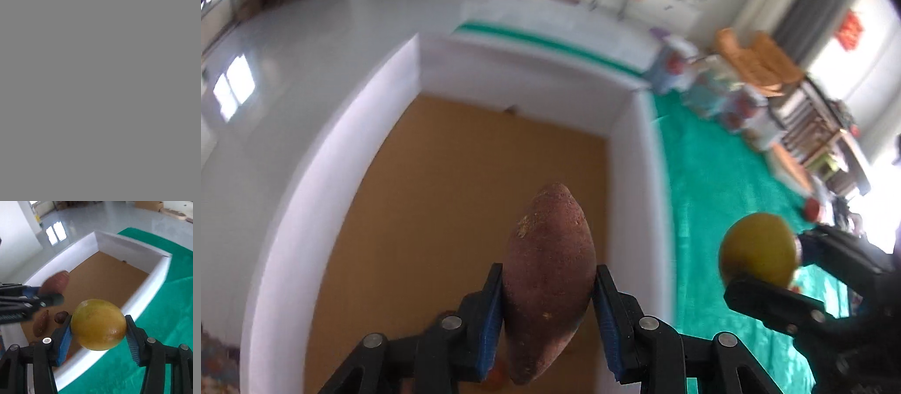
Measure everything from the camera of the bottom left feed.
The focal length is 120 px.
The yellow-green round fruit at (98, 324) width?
5 centimetres.
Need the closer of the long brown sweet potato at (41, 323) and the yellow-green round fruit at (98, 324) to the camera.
The yellow-green round fruit.
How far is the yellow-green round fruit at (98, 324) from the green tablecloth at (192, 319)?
30 centimetres.
